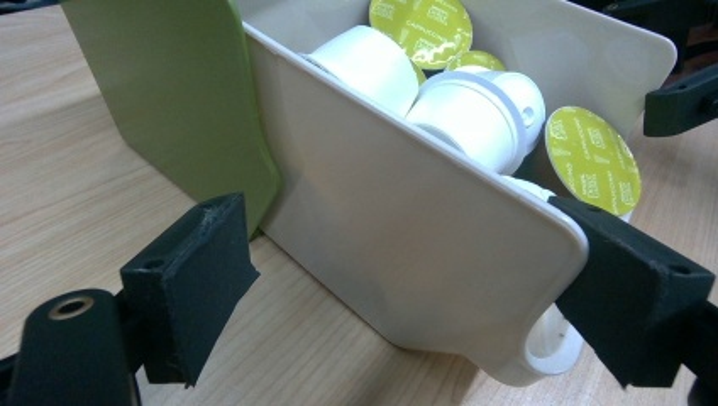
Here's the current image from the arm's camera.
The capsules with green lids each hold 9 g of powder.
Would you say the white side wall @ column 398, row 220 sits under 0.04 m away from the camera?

No

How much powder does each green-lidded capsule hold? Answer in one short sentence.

Each green-lidded capsule holds 9 g of powder.

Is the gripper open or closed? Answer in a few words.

It is open.

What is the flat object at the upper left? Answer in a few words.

A green panel

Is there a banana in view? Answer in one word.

No

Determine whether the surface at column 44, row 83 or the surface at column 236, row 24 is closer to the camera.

The surface at column 236, row 24 is nearer the lens.

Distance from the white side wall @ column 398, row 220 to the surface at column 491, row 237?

0.025 m

